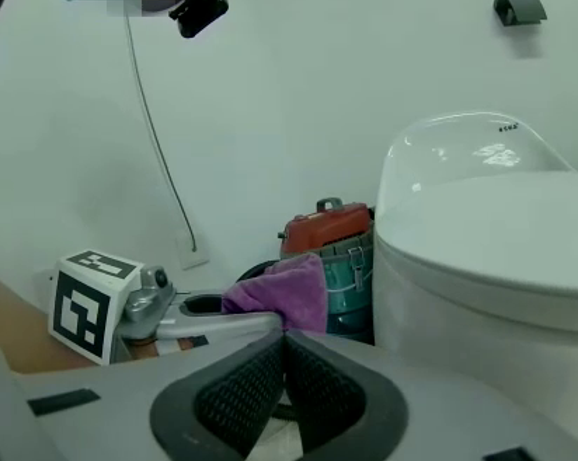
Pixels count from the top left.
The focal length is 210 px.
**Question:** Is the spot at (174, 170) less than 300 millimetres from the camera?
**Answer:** no

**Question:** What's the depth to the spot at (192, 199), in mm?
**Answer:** 577

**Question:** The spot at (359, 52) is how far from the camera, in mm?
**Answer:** 713

